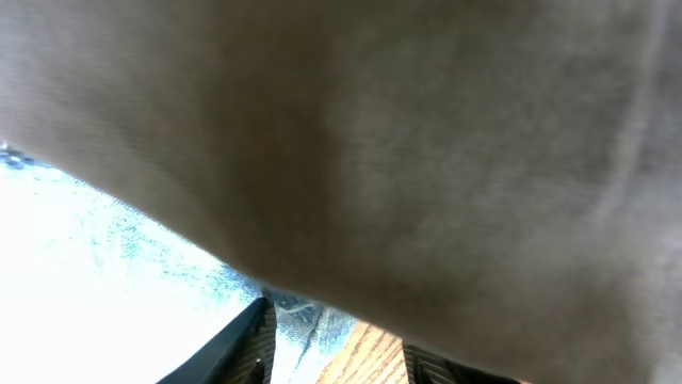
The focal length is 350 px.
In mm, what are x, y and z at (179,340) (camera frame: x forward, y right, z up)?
(115, -53, -50)

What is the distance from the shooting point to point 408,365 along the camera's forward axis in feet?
0.29

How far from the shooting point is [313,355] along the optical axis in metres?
0.11

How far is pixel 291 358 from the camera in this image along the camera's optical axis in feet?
0.37

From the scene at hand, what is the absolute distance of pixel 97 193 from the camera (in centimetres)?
7.9

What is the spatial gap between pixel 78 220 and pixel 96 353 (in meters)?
0.07

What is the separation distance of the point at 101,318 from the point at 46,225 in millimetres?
40

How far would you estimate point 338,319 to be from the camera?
10.2cm

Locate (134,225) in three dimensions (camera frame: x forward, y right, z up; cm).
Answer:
(8.4, -5.0, -0.9)

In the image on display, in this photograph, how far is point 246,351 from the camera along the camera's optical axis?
0.229ft

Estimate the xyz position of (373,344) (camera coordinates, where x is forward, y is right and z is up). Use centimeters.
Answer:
(10.8, 1.1, -4.8)

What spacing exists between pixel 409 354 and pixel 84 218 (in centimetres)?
8.8

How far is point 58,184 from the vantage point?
0.08 metres

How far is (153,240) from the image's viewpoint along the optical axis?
88 mm

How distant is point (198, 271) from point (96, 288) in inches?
1.37

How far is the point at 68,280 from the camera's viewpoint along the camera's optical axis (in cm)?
10.0
